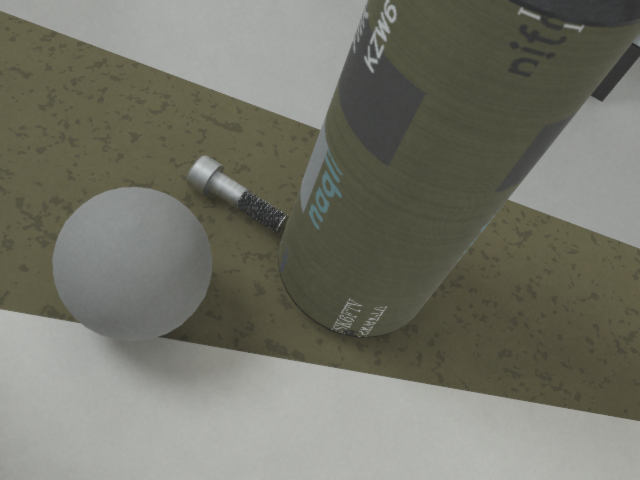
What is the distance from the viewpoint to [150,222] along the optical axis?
0.169m

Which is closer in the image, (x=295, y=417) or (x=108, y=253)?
(x=108, y=253)

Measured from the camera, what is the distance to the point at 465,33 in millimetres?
118

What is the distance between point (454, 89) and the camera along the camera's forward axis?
0.128m

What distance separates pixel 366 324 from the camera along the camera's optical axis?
8.06 inches

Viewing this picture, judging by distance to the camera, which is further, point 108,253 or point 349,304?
point 349,304

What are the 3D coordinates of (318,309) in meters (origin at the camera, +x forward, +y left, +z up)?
(0.205, 0.000, -0.022)

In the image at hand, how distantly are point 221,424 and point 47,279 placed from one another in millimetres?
70

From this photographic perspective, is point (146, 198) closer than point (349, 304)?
Yes

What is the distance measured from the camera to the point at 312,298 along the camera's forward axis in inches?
8.01

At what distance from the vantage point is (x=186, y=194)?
232 millimetres

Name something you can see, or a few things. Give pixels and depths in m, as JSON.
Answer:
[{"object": "ball", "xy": [132, 264], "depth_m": 0.165}]

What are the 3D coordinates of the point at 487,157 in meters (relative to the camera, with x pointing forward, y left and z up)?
(0.140, -0.036, 0.018)

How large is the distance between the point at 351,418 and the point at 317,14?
1277 mm

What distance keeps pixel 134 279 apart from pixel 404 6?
0.091m

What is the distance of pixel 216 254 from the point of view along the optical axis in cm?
22.1

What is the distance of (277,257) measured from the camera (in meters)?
0.226
